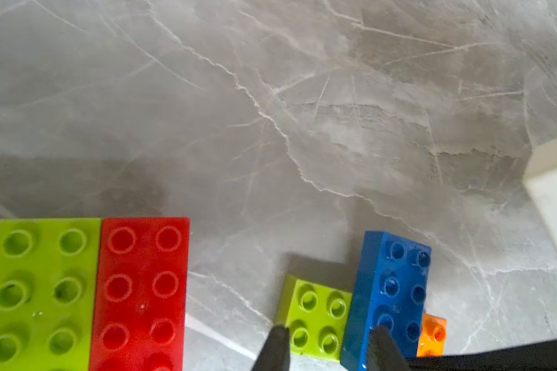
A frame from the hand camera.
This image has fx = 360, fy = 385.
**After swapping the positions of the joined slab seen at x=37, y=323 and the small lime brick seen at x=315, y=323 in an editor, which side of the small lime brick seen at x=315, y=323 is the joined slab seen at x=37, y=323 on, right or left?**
right

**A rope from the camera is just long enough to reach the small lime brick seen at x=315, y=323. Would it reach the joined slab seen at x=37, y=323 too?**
yes

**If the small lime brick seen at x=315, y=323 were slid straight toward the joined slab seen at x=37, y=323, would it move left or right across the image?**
left

